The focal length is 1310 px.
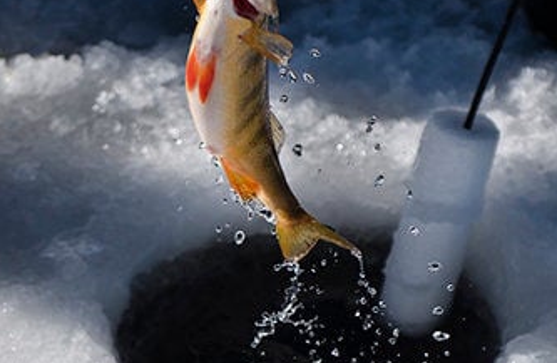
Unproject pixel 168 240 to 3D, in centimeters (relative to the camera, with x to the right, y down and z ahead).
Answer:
(-17, 9, 205)

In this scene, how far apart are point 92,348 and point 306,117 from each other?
2.07ft

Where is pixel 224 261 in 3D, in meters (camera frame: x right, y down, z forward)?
(-0.09, 0.13, 2.13)

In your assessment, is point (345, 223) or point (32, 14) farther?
point (32, 14)

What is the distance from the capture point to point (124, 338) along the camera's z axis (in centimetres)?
200

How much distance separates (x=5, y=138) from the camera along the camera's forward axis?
2.23 m

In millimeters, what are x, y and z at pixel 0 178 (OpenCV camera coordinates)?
(-462, -6, 2149)

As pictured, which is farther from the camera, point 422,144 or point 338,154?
point 338,154

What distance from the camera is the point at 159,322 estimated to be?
6.77 ft

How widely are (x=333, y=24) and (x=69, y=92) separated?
532 millimetres

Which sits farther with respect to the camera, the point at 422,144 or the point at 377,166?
the point at 377,166

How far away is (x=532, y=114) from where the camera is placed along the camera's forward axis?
89.6 inches

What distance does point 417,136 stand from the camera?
2214 mm

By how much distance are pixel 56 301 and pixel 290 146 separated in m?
0.50

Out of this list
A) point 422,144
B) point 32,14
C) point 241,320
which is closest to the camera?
point 422,144

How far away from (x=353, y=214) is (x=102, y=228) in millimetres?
408

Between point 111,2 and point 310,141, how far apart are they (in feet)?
2.06

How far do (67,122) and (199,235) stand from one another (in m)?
0.35

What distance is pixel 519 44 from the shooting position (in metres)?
2.47

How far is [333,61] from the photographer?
2406 millimetres

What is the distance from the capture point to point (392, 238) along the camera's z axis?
84.4 inches

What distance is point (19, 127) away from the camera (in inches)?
88.5

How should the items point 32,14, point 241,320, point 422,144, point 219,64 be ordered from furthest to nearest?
point 32,14 > point 241,320 > point 422,144 > point 219,64
